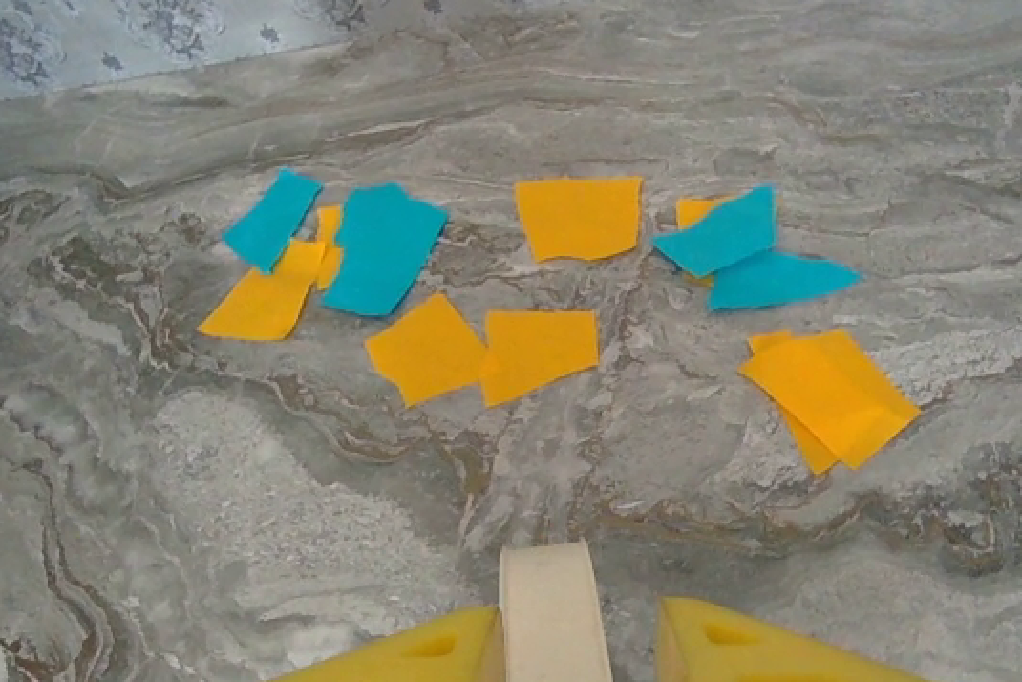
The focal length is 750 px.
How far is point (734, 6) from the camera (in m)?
0.476
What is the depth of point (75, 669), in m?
0.277
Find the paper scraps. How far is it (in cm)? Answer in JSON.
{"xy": [532, 346], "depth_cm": 33.7}
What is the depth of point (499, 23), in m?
0.503
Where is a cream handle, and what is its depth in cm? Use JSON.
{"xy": [554, 608], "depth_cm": 10.7}
